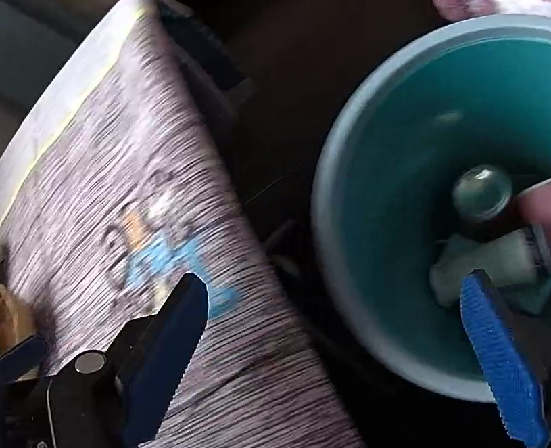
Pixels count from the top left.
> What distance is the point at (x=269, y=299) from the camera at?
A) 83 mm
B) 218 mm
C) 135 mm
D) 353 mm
B
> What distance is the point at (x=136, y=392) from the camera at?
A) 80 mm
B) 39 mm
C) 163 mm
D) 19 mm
A
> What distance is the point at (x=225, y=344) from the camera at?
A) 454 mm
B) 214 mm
B
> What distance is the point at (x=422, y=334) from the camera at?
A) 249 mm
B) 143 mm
A
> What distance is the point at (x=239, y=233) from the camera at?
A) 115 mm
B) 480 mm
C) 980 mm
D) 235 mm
D
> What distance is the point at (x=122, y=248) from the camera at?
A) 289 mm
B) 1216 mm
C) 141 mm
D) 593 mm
A
